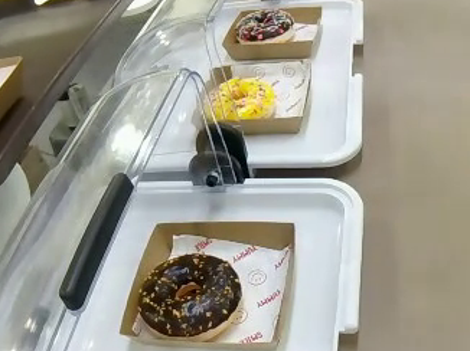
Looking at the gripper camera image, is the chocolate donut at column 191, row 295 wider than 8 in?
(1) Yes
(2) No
(2) No
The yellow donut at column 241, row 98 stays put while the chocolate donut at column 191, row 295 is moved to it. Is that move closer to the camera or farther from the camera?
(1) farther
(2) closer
(1) farther
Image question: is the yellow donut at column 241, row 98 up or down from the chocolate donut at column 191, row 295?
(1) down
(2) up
(2) up
